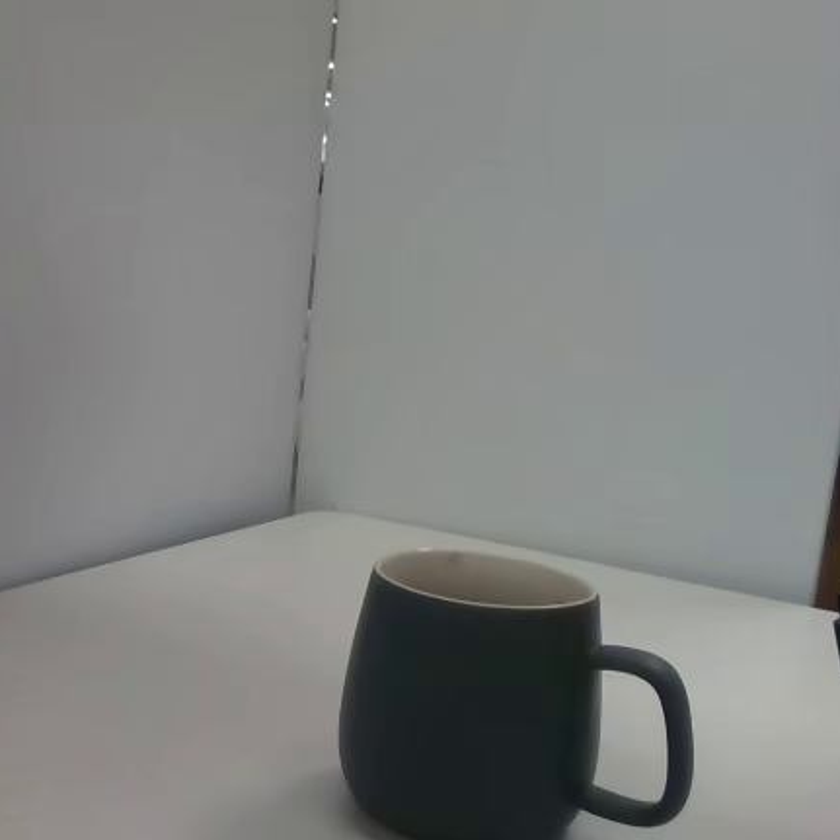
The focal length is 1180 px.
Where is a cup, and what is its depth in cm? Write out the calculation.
Pixel: (478, 653)
Edge pixels: (346, 685), (690, 731)
Span in pixels = √((690 − 346)² + (731 − 685)²) = 347 px
True span ≈ 11.9 cm
Distance = focal length × true span ÷ span in pixels = 1180 × 11.9 ÷ 347 = 40.5 cm
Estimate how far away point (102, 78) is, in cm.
66.5
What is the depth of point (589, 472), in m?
0.88
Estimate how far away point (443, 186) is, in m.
0.90
